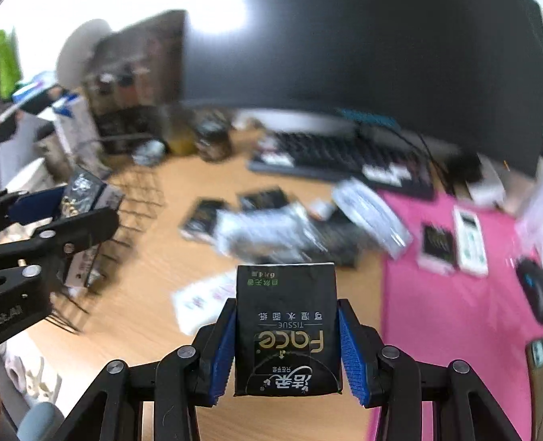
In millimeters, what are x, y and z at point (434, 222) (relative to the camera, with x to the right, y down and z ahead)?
(236, -2, 306)

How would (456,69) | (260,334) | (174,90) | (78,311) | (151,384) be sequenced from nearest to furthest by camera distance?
1. (151,384)
2. (260,334)
3. (456,69)
4. (78,311)
5. (174,90)

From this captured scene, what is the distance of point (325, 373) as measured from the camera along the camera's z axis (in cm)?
8.7

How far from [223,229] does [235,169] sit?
0.17m

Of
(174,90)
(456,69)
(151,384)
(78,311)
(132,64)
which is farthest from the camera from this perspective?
(174,90)

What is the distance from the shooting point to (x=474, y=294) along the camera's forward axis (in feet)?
0.72

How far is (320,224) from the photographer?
0.27 meters

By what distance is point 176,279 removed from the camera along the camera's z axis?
0.890 feet

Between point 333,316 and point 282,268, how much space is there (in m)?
0.03

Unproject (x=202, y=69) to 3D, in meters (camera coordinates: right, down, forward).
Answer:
(-0.104, -0.226, 0.309)

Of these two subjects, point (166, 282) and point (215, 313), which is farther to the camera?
point (166, 282)

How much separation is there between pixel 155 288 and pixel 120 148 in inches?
17.37

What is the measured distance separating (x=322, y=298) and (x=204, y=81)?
345 millimetres

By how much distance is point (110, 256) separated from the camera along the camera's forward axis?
30.3 cm

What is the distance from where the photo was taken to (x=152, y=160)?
0.46 metres

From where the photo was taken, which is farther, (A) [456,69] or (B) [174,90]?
(B) [174,90]

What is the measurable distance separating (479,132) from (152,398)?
38.3 centimetres

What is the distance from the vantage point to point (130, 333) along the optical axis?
22.2 cm

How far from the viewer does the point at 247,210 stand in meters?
0.32

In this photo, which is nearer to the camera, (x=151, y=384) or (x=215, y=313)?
(x=151, y=384)

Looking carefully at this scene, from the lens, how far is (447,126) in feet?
0.77

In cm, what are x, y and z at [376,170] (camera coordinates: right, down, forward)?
(16.3, -8.1, 35.9)

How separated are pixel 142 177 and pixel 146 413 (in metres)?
0.41
